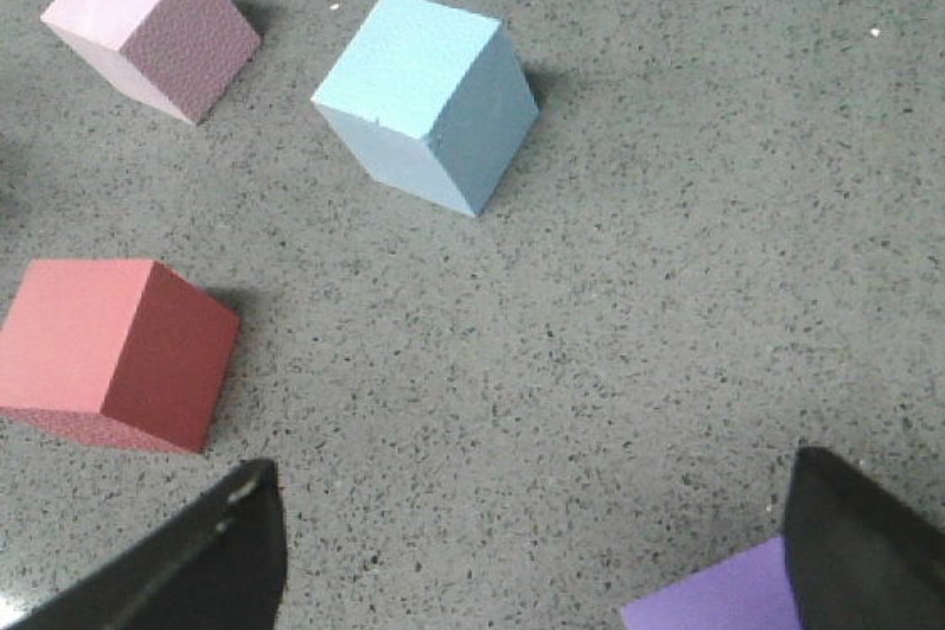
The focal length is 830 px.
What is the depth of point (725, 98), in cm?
35.8
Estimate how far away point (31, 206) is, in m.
0.438
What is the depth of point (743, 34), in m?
0.370
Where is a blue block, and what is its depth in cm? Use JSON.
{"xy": [428, 98], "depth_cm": 31.6}
